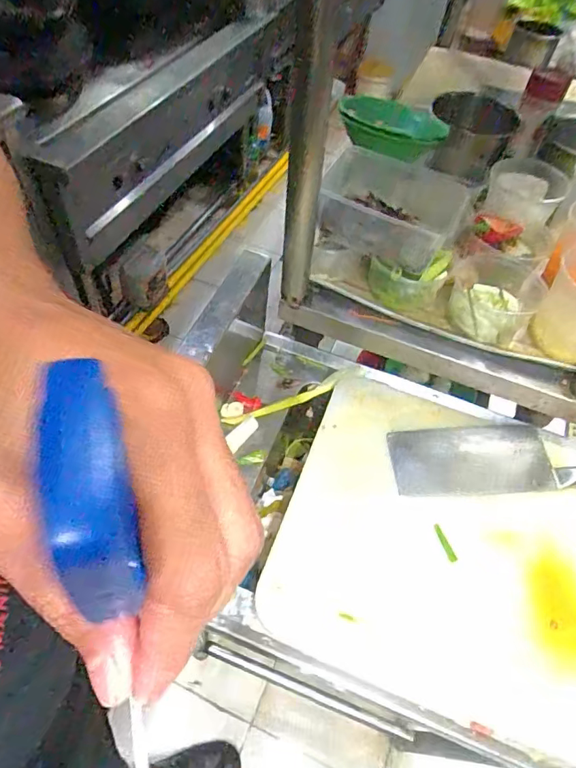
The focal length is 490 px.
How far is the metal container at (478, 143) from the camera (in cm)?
72.6
